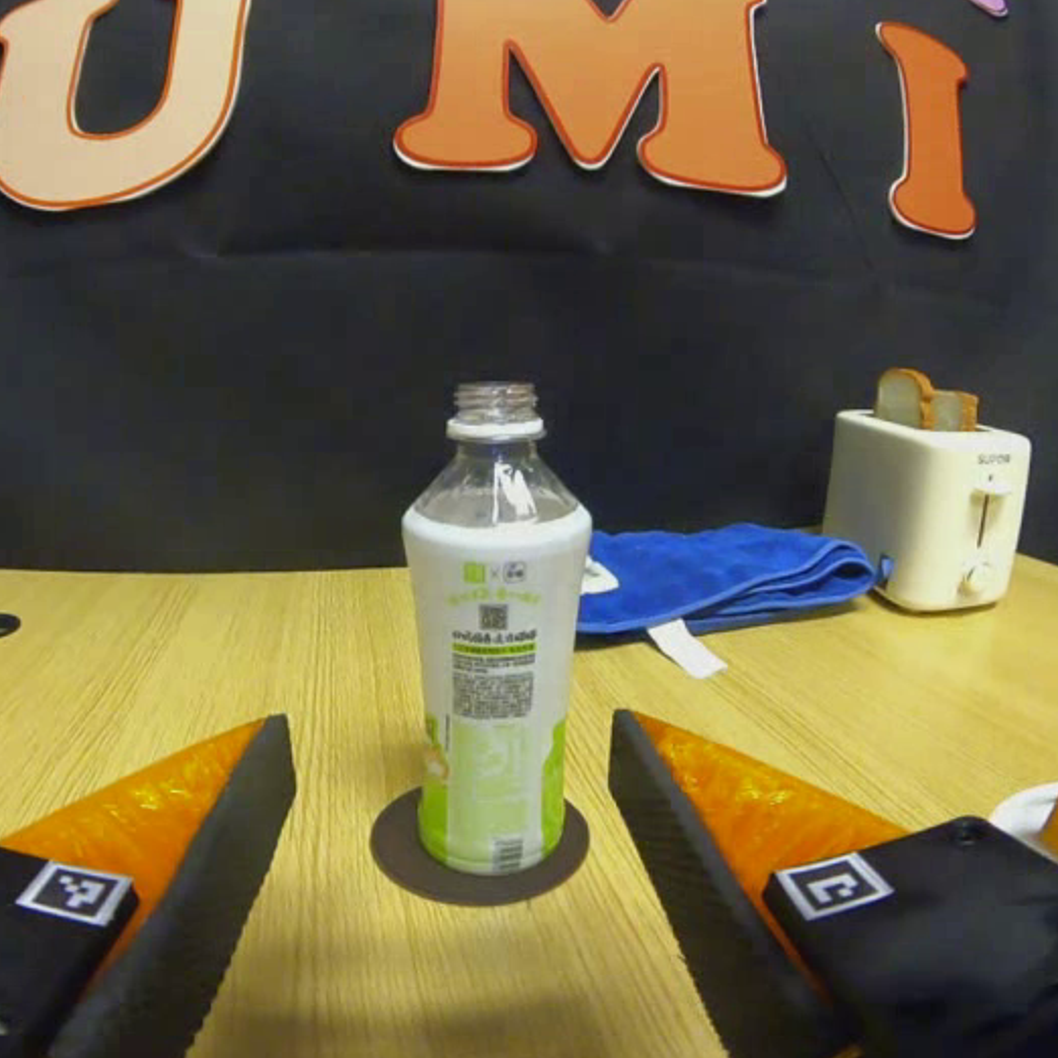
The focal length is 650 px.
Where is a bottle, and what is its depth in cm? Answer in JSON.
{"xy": [493, 530], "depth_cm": 17.7}
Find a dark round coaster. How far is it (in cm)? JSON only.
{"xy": [420, 874], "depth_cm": 20.4}
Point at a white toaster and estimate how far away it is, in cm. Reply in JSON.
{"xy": [925, 483], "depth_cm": 40.2}
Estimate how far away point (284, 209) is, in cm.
46.9
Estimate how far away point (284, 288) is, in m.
0.488
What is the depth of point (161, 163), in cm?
44.4
